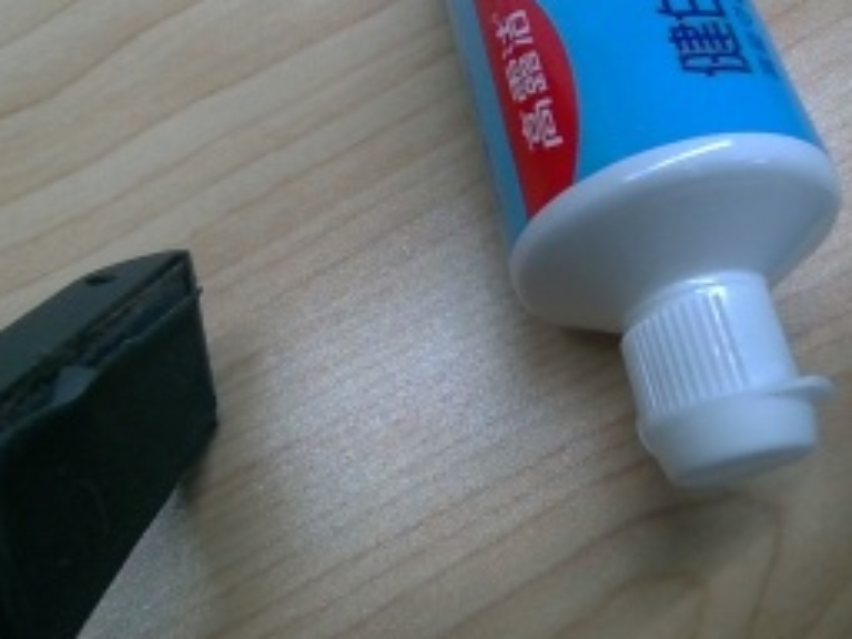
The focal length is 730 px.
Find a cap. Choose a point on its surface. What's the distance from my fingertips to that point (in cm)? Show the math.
Where the fingertips would meet: pixel (583, 302), depth ≈ 11.2 cm
Cap: pixel (727, 421), depth ≈ 6.9 cm
Forward = object depth - fingertip depth = 6.9 - 11.2 = -4.3 cm
Right of the fingertips ≈ 1.0 cm
Down from the fingertips ≈ 1.1 cm
Straight-line distance = √(forward² + right² + down²) = √((-4.3)² + 1.0² + 1.1²) = 4.5 cm
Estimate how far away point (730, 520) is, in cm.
9.1
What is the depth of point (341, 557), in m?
0.089
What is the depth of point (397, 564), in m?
0.089
